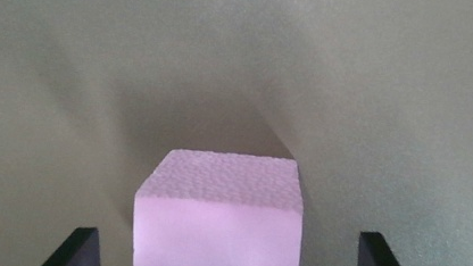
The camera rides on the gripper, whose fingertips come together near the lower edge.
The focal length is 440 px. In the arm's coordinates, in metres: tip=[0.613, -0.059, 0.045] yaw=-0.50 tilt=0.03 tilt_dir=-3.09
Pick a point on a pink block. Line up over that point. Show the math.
Pink block: pixel (216, 233)
Going straight down, the gripper lands at: (229, 254)
Gap right in the image ~ -0.004 m
Gap up in the image ~ 0.011 m
Image right, in the arm's axes = (cos(yaw), sin(yaw)) = (cos(-0.50), sin(-0.50)) = (0.878, -0.479)
Image up, in the arm's axes = (-sin(yaw), cos(yaw)) = (0.479, 0.878)
Move = gap right * image right + gap up * image up = -0.004 * (0.878, -0.479) + 0.011 * (0.479, 0.878) = (0.002, 0.012) m
New position = tip + move = (0.613, -0.059) + (0.002, 0.012) = (0.615, -0.047) m
Distance to move = sqrt(0.002**2 + 0.012**2) = 0.012 m
Lined up before moving (within 0.02 m)? 0.012 < 0.02, so yes
